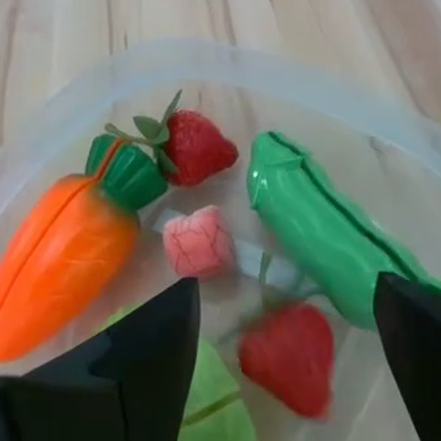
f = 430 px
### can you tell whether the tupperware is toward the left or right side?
right

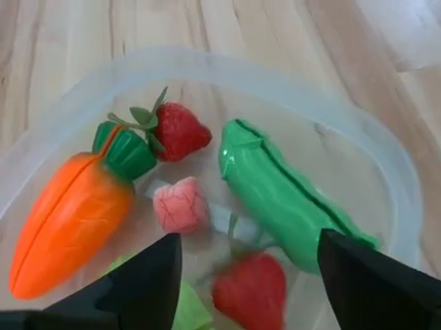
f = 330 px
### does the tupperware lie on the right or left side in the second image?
right

